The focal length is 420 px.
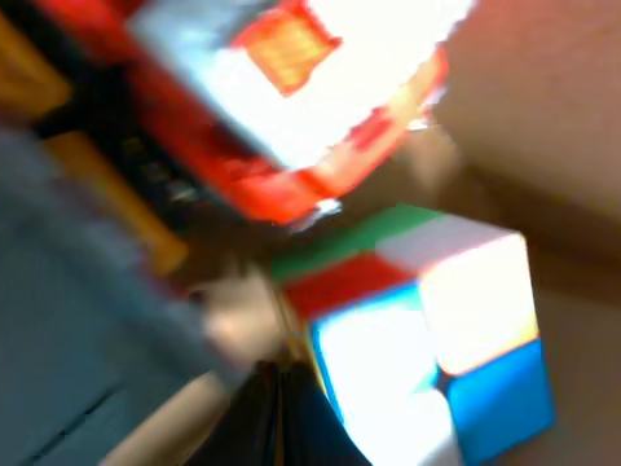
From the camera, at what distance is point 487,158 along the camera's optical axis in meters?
0.135

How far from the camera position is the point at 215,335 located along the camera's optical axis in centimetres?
12.8

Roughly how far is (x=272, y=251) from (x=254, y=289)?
13 millimetres

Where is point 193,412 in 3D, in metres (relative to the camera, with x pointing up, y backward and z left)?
(-0.056, -0.128, 0.037)

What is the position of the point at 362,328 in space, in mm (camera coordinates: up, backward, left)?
(-19, -86, -10)

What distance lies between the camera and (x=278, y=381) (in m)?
0.085

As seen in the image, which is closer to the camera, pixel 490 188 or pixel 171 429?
pixel 171 429

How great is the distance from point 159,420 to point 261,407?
0.071 m

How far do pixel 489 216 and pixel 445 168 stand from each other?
0.082 ft

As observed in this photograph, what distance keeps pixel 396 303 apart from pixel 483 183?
79 millimetres

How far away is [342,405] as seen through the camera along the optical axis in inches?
3.45

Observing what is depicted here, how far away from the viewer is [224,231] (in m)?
0.123

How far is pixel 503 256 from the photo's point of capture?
9.3 cm

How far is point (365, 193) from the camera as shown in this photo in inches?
5.35

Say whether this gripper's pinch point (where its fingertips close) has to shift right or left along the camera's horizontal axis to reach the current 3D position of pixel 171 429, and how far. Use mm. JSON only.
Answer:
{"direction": "left", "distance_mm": 34}

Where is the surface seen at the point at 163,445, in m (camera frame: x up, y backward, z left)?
(-0.067, -0.128, 0.046)

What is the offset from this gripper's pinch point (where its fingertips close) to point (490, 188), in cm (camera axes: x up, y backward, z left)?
(4.9, -5.3, -7.0)

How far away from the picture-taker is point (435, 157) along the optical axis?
0.462 feet

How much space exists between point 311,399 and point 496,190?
106 millimetres

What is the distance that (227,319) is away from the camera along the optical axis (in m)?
0.128

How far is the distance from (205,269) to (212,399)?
4.2 centimetres
